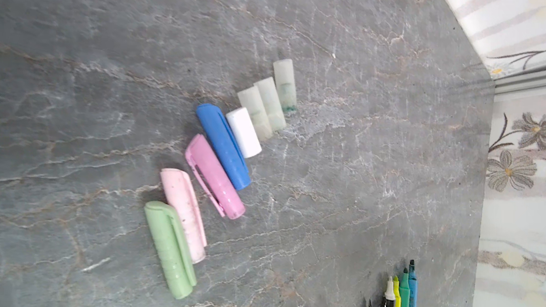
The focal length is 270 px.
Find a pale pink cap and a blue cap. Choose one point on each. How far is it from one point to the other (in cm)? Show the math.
Pale pink cap: pixel (184, 214), depth ~ 16.5 cm
Blue cap: pixel (223, 144), depth ~ 18.1 cm
Gap in the image plane ~ 4.7 cm
Depth gap = 18.1 - 16.5 = 1.6 cm
Total distance = sqrt(gap in the image plane**2 + depth gap**2) = sqrt(4.7**2 + 1.6**2) = 5.0 cm
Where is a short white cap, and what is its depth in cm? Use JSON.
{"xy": [245, 132], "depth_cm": 18.9}
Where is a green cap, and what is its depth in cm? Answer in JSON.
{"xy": [170, 249], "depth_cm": 16.0}
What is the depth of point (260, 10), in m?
0.206
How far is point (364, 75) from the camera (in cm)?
29.9
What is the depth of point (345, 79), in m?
0.278
